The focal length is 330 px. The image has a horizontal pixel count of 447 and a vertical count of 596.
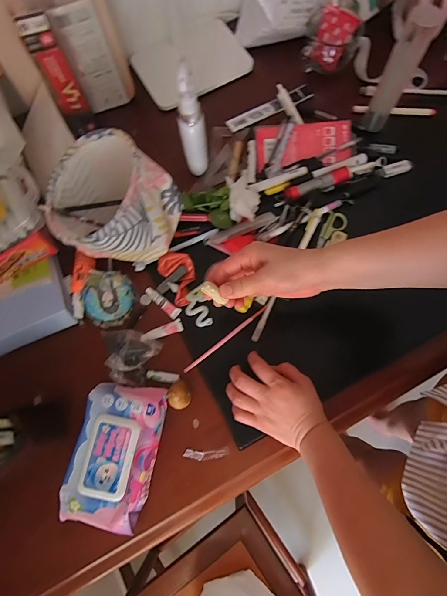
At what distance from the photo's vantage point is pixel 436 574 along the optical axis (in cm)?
25.3

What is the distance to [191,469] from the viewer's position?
1.506 ft

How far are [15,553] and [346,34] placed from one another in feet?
3.171

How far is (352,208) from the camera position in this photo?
1.838 feet

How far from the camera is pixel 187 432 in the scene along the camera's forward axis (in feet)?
1.543

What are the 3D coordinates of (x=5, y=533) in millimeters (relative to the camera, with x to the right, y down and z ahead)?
(-291, 316, 436)

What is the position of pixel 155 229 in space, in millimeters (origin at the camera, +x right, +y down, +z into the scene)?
(-99, -99, 474)

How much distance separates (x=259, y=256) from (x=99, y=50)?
0.482 metres

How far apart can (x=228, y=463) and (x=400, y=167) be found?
56.3cm

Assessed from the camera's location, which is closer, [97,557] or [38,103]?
[97,557]

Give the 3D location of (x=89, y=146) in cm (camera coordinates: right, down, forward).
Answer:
(-18.7, -21.2, 45.6)

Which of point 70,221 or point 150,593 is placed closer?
point 70,221

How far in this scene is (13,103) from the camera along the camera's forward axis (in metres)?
0.593

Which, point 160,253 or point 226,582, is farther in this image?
point 226,582

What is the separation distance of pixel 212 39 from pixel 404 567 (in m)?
0.871

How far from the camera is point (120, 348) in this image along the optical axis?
48.1 cm

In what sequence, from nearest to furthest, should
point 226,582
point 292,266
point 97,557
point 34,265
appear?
1. point 292,266
2. point 97,557
3. point 34,265
4. point 226,582

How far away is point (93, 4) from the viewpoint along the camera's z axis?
0.495 metres

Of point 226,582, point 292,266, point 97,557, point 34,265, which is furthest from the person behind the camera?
point 226,582

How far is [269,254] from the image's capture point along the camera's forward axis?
35.7 cm

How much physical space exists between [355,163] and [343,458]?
18.43 inches

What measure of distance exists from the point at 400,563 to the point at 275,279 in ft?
0.858

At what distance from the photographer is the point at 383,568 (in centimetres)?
26.3
